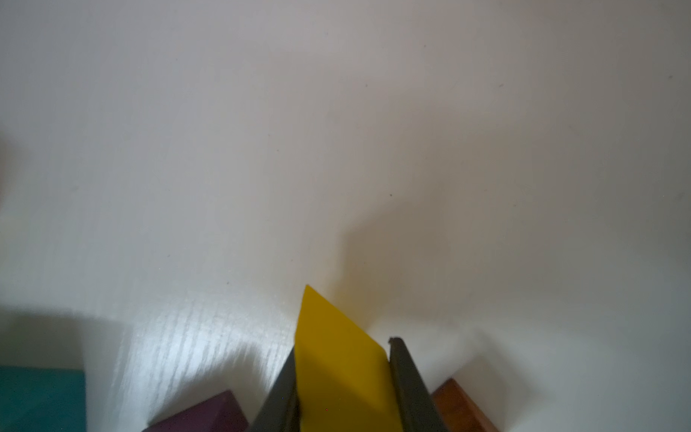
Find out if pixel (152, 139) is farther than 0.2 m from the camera no
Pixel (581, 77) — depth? 0.116 m
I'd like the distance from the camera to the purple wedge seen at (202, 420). 0.102 m
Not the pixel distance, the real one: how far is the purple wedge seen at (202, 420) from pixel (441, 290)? 0.113 m
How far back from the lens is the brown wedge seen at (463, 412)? 0.107 m
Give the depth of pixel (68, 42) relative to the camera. 0.095 m
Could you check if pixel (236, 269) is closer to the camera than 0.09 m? no
